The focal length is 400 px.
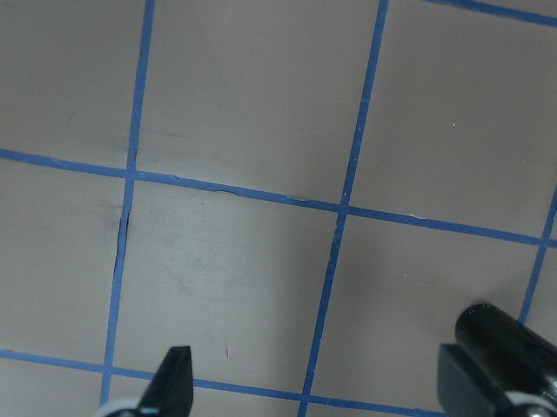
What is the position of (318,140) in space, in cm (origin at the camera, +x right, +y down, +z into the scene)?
(4.0, -7.5, 44.5)

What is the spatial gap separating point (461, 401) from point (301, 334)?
368 millimetres

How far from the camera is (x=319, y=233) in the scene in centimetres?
46.2

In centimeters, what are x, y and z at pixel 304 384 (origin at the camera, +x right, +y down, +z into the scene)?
(2.7, 21.7, 49.2)

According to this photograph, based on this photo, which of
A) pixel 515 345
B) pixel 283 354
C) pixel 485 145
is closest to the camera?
pixel 515 345

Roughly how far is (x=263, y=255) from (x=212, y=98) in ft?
0.604

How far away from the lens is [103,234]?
17.96 inches

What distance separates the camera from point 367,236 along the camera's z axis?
0.464 metres

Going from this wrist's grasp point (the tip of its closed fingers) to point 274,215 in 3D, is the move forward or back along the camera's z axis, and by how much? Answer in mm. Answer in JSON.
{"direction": "forward", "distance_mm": 297}

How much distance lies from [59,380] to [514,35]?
65.4 cm

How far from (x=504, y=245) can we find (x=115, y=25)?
0.497m

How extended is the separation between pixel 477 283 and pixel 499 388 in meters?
0.403

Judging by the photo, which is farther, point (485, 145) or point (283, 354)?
point (283, 354)

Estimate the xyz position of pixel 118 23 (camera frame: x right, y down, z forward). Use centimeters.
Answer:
(-17.1, -19.4, 42.0)

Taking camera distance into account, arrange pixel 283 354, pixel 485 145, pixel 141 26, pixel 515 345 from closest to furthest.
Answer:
pixel 515 345
pixel 141 26
pixel 485 145
pixel 283 354

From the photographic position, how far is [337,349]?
1.593 ft

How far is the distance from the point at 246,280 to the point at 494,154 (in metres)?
0.316

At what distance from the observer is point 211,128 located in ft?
1.444

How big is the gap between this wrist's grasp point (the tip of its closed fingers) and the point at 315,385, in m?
0.369

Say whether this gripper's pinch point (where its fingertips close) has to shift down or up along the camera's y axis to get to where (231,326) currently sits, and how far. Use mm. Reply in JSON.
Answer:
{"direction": "down", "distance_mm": 82}

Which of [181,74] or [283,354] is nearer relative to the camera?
[181,74]

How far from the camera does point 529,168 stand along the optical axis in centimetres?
45.6

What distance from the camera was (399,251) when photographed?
0.468 meters

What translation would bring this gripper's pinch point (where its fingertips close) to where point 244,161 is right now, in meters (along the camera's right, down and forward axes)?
(-0.054, -0.110, 0.286)

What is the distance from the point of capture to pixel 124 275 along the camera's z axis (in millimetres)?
464

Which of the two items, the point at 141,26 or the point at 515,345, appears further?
the point at 141,26

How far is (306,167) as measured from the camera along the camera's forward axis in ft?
1.475
